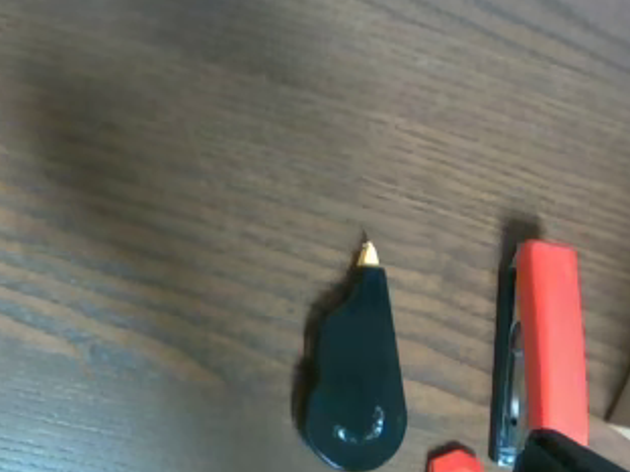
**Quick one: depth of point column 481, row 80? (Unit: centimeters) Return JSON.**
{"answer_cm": 35.0}

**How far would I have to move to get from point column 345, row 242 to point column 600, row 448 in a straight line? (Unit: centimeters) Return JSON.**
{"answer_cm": 15.9}

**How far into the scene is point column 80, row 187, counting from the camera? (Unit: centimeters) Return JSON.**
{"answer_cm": 27.8}

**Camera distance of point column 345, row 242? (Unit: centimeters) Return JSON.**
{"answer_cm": 31.4}

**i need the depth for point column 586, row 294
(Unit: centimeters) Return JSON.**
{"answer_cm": 35.1}

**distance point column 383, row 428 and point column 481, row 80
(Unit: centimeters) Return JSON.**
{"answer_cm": 18.1}

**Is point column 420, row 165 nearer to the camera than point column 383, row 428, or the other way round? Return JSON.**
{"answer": "point column 383, row 428"}

